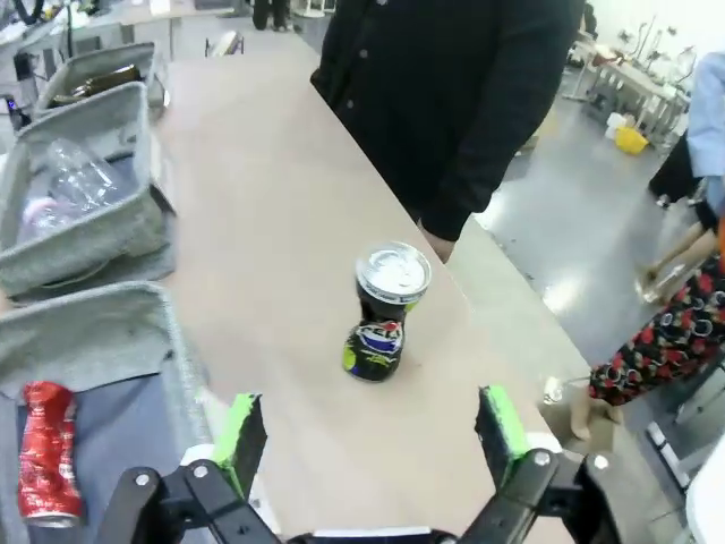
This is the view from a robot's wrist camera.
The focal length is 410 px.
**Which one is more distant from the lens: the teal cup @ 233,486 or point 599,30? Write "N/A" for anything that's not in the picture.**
N/A

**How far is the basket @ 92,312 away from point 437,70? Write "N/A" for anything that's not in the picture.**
0.542 m

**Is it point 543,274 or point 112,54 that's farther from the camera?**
Point 543,274

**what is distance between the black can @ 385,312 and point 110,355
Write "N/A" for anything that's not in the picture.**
0.256 m

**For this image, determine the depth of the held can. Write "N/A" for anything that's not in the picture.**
N/A

